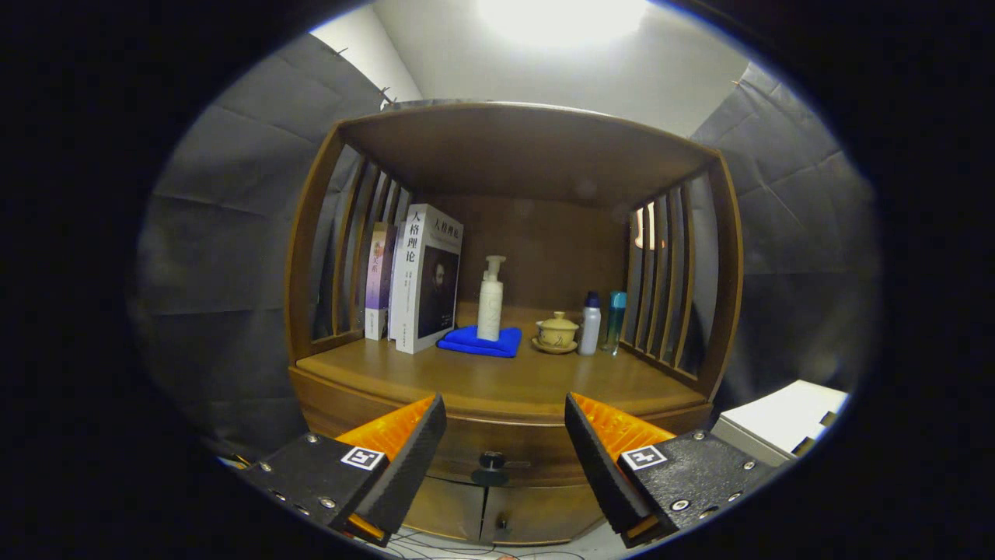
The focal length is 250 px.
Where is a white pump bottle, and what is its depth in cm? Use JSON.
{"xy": [490, 302], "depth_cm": 46.6}
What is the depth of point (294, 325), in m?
0.233
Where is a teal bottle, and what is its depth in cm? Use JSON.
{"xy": [613, 319], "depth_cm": 47.6}
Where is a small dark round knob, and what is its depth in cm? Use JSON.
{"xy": [492, 460], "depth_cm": 22.0}
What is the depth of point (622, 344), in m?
0.501
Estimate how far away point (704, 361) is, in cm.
24.5
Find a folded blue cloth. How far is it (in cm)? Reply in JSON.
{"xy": [476, 343], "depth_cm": 42.8}
